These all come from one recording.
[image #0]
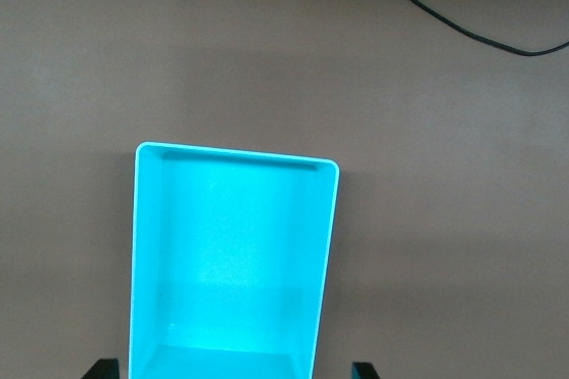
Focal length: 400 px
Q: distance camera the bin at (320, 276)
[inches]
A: 19.3
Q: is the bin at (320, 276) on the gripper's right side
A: Yes.
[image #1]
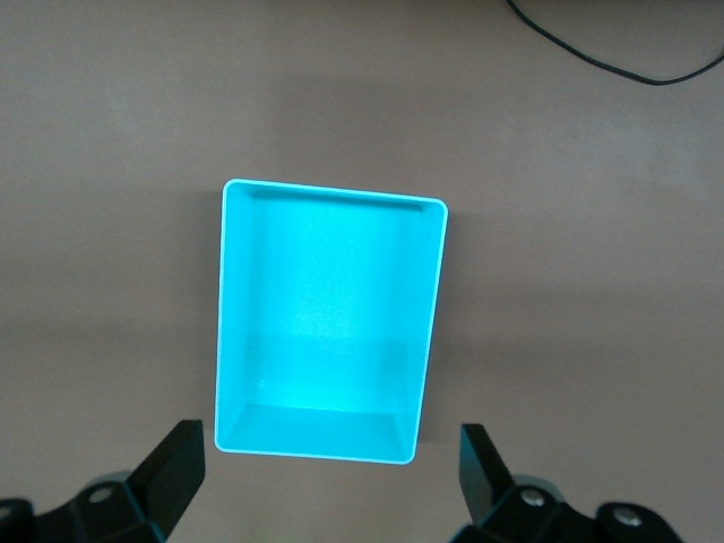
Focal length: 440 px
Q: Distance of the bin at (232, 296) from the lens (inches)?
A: 19.9
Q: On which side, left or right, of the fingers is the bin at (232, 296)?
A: left
